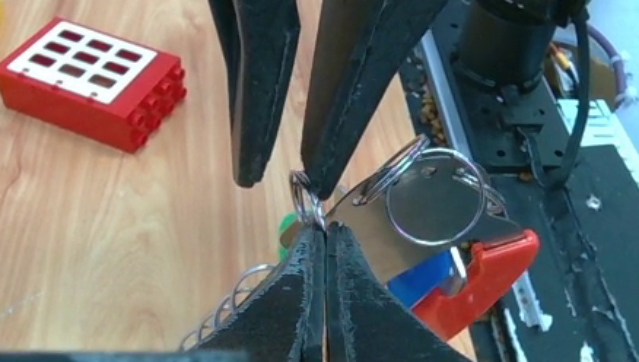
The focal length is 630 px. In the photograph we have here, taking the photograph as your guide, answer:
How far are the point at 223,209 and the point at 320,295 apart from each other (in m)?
0.276

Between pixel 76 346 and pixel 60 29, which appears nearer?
pixel 76 346

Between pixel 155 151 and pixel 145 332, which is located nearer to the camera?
pixel 145 332

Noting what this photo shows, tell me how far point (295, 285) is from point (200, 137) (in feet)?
1.031

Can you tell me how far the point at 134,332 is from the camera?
0.317 metres

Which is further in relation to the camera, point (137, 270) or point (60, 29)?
point (60, 29)

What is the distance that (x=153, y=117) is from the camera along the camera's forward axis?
398mm

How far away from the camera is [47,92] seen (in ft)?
1.255

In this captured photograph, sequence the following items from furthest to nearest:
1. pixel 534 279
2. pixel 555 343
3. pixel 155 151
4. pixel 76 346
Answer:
pixel 155 151 > pixel 534 279 > pixel 555 343 > pixel 76 346

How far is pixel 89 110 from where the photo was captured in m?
0.378

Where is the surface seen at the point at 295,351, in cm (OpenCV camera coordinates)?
(-0.3, 2.1, 7.9)

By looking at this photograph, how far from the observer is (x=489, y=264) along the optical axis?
17.0cm

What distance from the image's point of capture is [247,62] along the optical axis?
12.2cm

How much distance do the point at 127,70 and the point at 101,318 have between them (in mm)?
157

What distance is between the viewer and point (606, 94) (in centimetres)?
46.9

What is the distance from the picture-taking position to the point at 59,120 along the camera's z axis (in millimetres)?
397

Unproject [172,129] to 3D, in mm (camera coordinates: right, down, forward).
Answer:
(-95, -34, 410)

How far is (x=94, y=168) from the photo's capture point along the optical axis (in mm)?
384

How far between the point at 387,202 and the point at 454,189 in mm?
16

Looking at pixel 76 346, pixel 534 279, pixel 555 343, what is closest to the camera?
pixel 76 346

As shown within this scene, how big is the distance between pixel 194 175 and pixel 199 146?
25mm

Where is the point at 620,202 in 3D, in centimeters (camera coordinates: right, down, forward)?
(19.2, 1.3, 39.7)

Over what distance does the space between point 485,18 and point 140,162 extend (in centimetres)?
24.3
